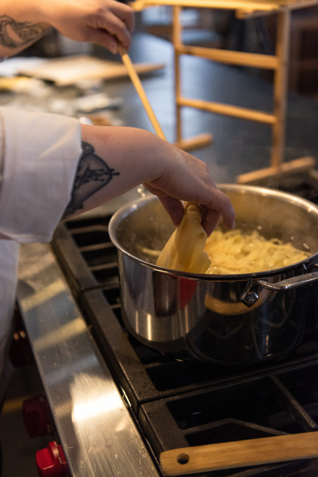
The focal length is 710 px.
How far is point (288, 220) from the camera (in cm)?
87.4
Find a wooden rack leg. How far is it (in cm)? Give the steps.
Pixel: (280, 86)
Endpoints: (275, 166), (286, 8)
Apparent size = √((286 - 275)² + (166 - 8)²) = 158 px
Actual size ≈ 30.0 cm
Distance from the camera = focal length · actual size / apparent size = 710 · 30.0 / 158 = 134.8 cm
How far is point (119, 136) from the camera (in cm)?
67.5
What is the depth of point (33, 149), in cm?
62.8
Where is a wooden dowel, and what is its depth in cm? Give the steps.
Pixel: (232, 57)
Endpoints: (175, 47), (277, 63)
Apparent size = √((277 - 175)² + (63 - 47)²) = 103 px
Actual size ≈ 20.7 cm
Distance from the camera = focal length · actual size / apparent size = 710 · 20.7 / 103 = 142.7 cm
